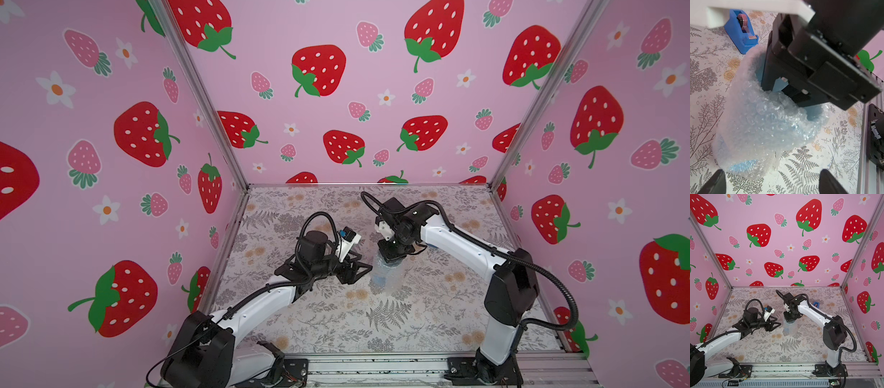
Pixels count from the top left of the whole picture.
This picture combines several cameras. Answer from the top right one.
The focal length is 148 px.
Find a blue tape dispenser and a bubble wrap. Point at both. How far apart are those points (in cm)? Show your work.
Blue tape dispenser: pixel (742, 31), depth ≈ 37.3 cm
Bubble wrap: pixel (757, 127), depth ≈ 12.7 cm
Difference across the image ≈ 18.0 cm
Depth difference = 37.3 − 12.7 = 24.6 cm
Total distance = √(difference across the image² + depth difference²) = √(18.0² + 24.6²) = 30.5 cm
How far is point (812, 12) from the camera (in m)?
0.09
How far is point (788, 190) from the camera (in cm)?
24.9
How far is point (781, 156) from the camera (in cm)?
27.3
